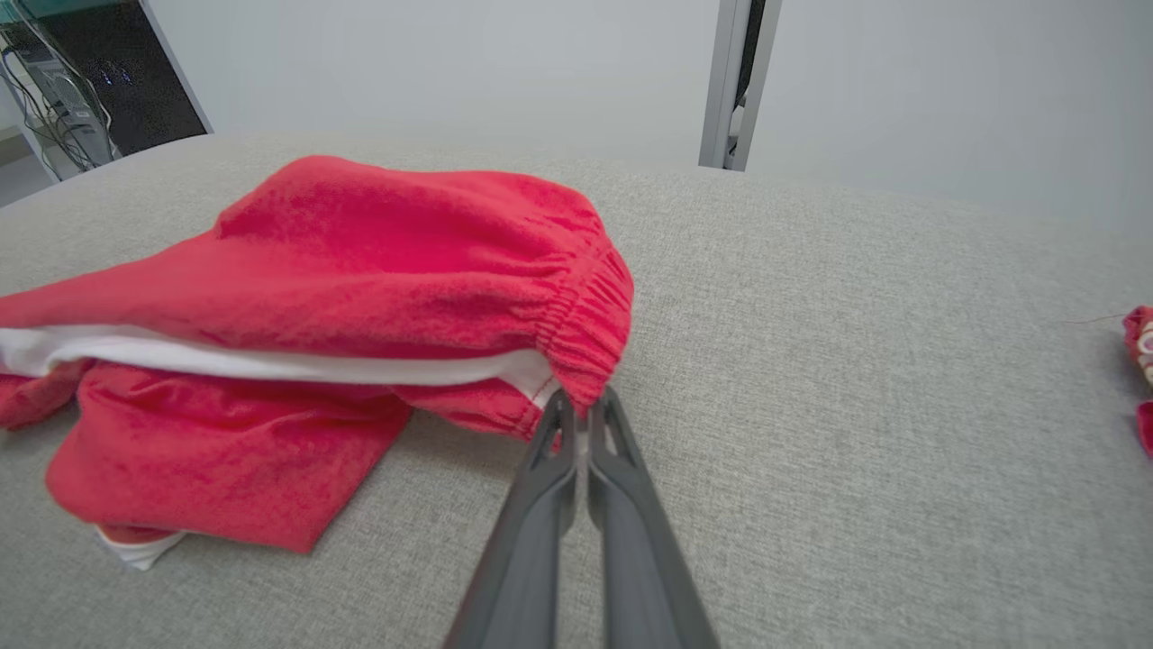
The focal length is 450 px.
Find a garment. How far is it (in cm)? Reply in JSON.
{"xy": [382, 291], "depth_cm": 10.6}
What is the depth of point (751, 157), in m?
0.58
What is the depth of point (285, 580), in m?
0.13
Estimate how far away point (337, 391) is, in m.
0.14
